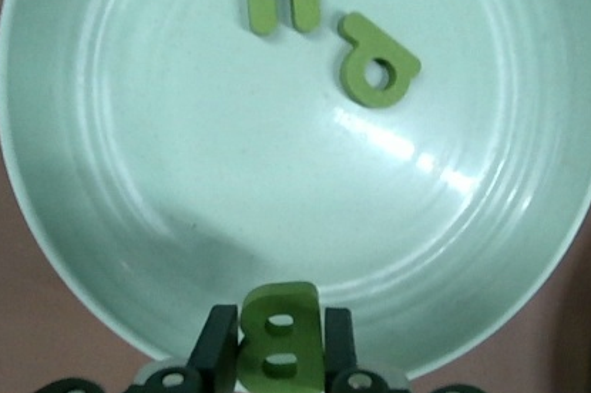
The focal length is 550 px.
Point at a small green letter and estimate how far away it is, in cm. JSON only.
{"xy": [279, 353], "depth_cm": 14.5}
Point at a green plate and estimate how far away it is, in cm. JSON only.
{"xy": [198, 161], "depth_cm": 18.6}
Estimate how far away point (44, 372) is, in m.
0.188
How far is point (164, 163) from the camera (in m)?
0.183
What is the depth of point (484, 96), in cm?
20.5
